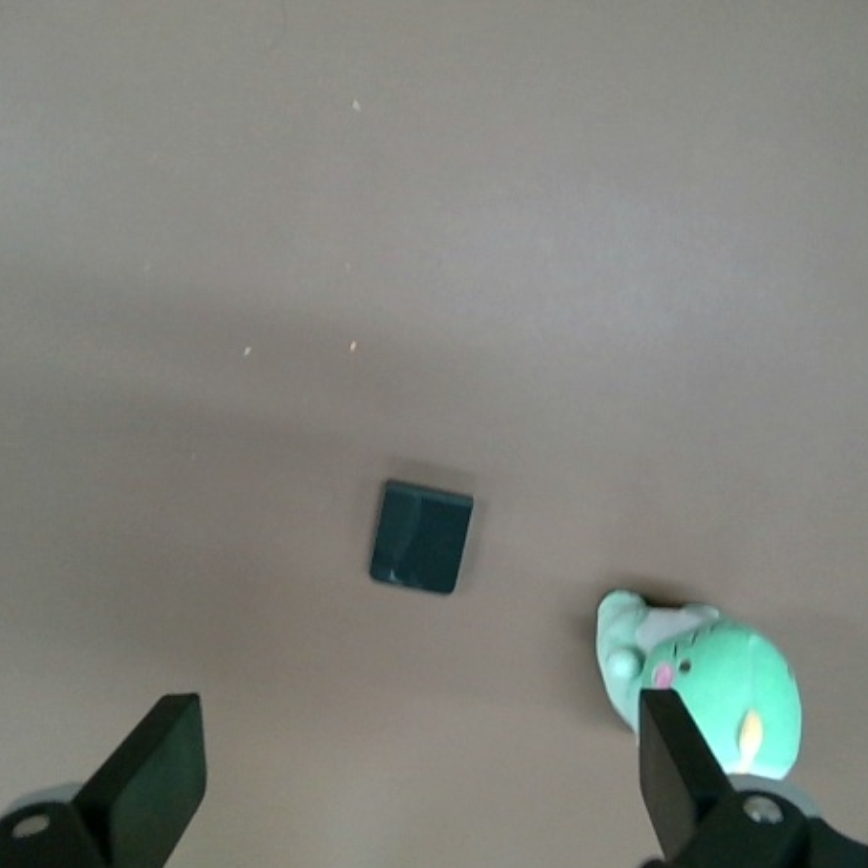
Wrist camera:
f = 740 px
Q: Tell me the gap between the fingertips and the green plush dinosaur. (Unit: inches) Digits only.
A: 13.7
